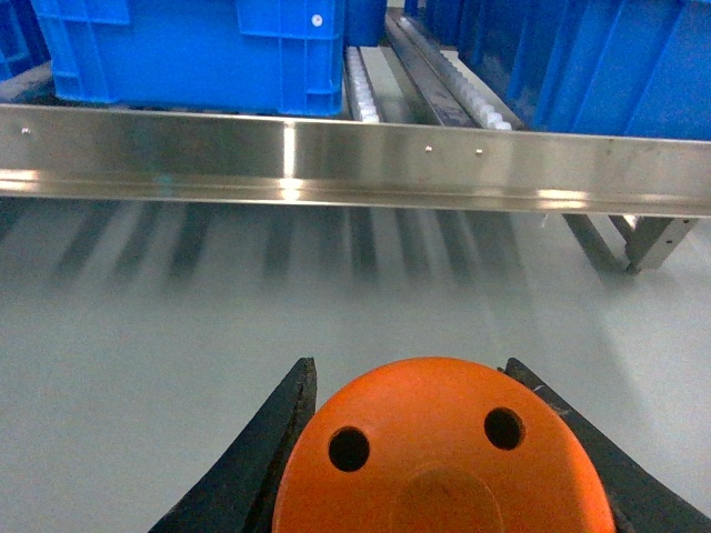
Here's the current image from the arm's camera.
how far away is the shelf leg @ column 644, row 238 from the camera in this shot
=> around 35.9 in
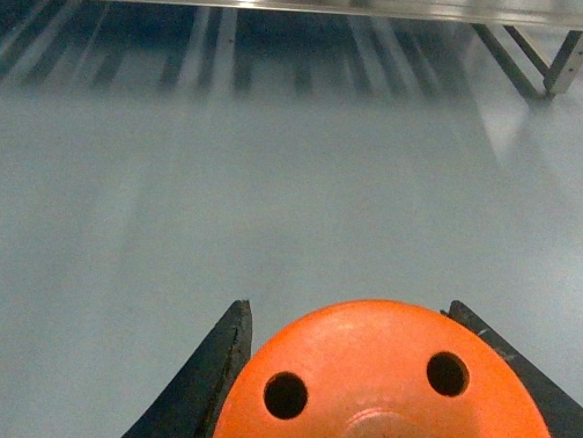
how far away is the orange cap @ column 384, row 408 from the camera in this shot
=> around 2.4 in
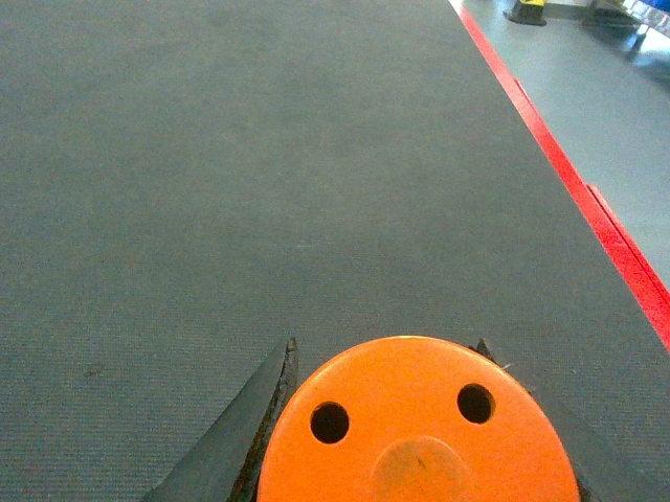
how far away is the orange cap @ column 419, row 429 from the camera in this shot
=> around 2.5 in
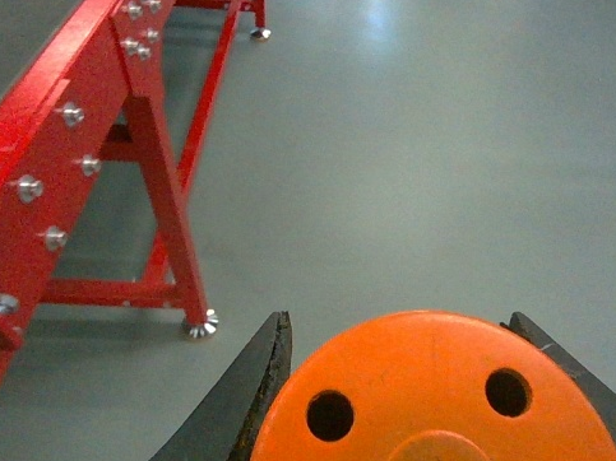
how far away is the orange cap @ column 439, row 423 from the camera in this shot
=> around 2.4 in
